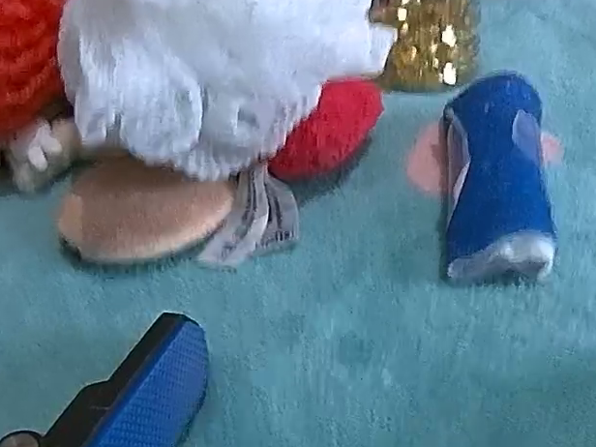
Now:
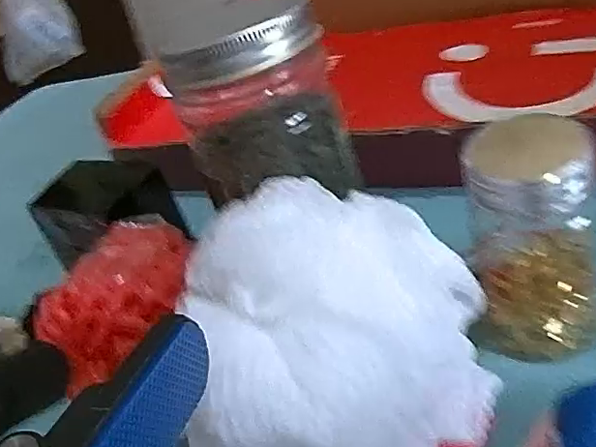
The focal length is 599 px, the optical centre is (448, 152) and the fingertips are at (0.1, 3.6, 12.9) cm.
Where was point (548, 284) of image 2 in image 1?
[430, 24]
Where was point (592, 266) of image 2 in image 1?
[470, 13]
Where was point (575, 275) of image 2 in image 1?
[454, 19]
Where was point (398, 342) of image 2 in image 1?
out of view
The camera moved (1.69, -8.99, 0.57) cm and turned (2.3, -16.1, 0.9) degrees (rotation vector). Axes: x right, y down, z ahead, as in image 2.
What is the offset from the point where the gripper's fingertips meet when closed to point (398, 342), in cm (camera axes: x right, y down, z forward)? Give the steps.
In image 1: out of view, so can't triangulate
Estimated depth ≈ 12.6 cm
Right of the camera = (x - centre x) * depth / focal length = (398 - 448) * 12.6 / 599 = -1.1 cm
Down from the camera = (y - centre y) * depth / focal length = (342 - 152) * 12.6 / 599 = 4.0 cm
From the fingertips = (right, down, depth) - fingertips = (-1.1, 4.0, 12.6) - (0.1, 3.6, 12.9) = (-1.2, 0.4, -0.3) cm
Would closing now pinch that exact spot? yes
